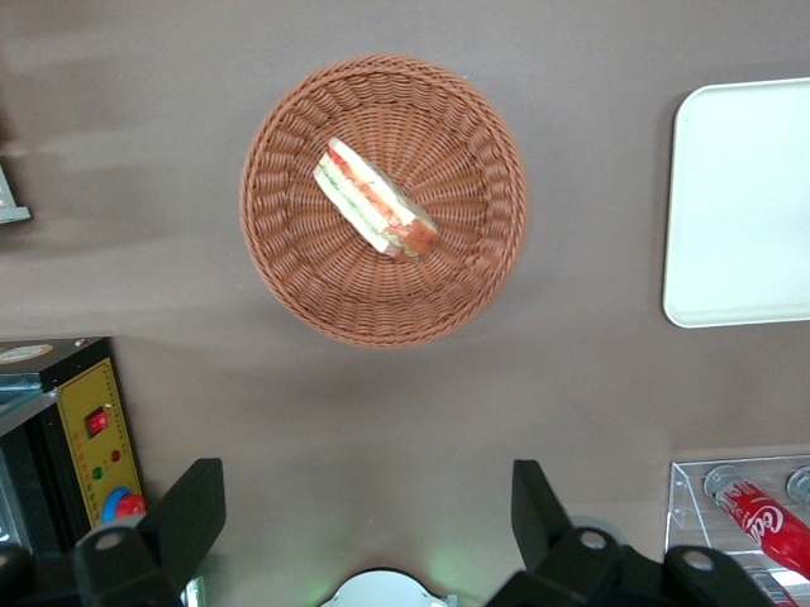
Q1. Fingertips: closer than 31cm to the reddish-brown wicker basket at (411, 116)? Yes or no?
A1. no

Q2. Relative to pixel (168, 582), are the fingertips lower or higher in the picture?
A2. higher

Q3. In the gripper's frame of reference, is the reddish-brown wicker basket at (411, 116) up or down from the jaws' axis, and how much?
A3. up 19.3cm

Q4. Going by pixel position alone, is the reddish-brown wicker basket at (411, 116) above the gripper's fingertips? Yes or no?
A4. yes

